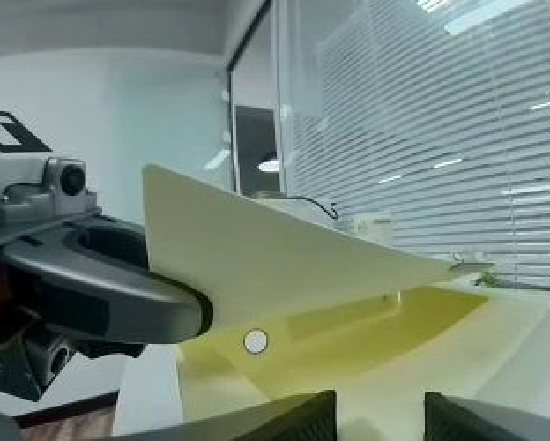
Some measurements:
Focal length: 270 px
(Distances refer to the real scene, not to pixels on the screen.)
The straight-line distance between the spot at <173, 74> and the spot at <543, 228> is 2398 millimeters.
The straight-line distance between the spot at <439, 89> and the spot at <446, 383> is 649 millimeters.
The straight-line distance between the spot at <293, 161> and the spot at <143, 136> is 1264 millimeters.
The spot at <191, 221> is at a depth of 108 millimeters.
